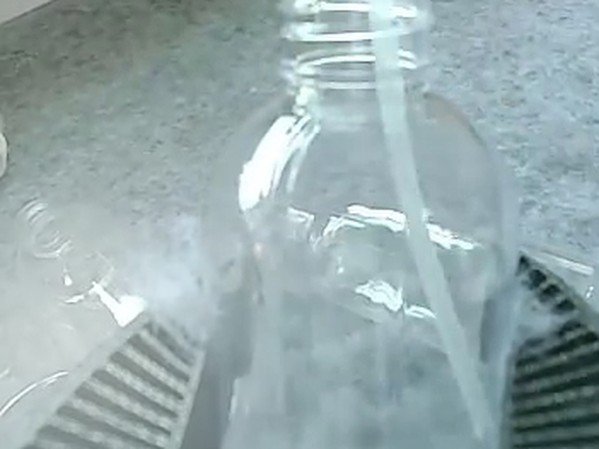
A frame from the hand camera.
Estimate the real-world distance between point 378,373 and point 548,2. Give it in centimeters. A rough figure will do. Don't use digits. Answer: thirty-five centimetres
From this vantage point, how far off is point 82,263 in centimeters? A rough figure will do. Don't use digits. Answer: thirty centimetres
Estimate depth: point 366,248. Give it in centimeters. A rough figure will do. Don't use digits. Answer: twelve centimetres
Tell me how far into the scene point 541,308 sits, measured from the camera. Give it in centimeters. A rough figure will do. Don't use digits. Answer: eleven centimetres
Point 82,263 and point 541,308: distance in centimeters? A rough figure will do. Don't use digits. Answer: twenty-two centimetres
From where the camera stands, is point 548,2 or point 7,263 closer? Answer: point 7,263
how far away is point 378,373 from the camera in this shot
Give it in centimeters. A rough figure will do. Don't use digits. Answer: twelve centimetres
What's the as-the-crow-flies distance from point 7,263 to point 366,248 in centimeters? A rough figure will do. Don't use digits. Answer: twenty-three centimetres
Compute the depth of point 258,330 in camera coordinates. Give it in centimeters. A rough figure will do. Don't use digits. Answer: twelve centimetres
